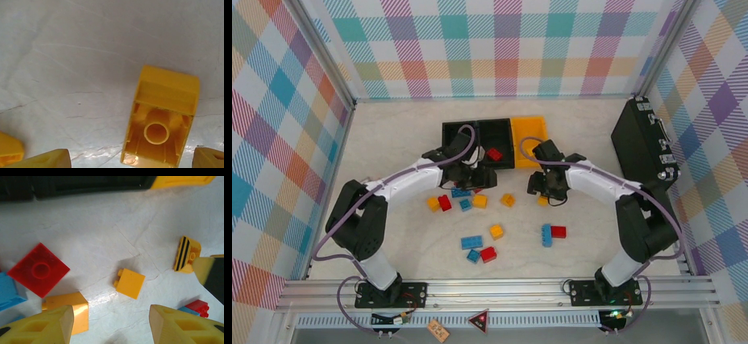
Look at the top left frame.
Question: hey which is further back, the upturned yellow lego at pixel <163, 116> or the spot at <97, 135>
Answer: The spot at <97, 135>, I'd say.

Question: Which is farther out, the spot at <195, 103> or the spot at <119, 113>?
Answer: That's the spot at <119, 113>.

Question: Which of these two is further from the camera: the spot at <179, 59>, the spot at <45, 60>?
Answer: The farther one is the spot at <45, 60>.

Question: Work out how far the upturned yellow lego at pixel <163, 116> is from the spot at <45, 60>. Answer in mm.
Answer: roughly 83 millimetres

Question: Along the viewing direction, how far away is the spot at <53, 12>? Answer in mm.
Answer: Depth: 129 millimetres.

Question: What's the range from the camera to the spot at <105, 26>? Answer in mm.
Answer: Somewhere near 123 millimetres.

